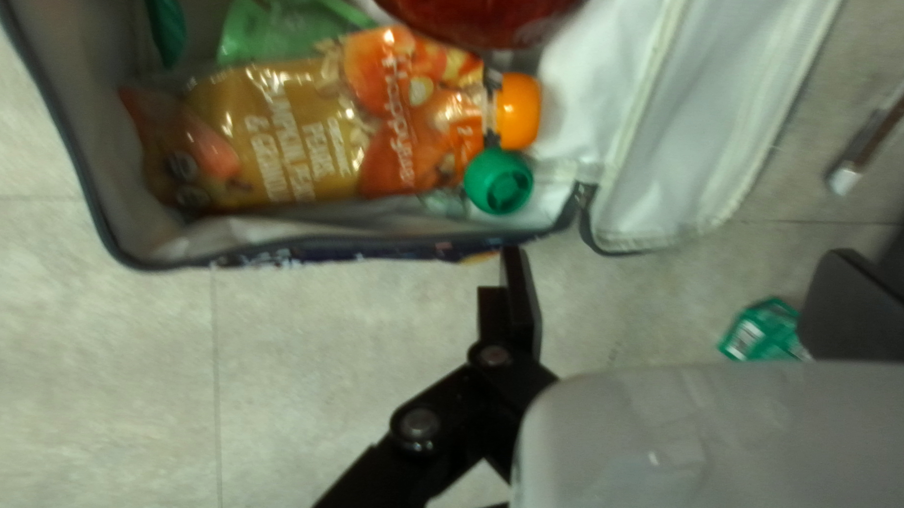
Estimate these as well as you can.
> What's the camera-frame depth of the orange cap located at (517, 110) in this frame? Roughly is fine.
9 in
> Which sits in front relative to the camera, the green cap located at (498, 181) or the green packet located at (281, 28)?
the green packet
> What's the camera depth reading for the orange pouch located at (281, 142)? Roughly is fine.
8 in
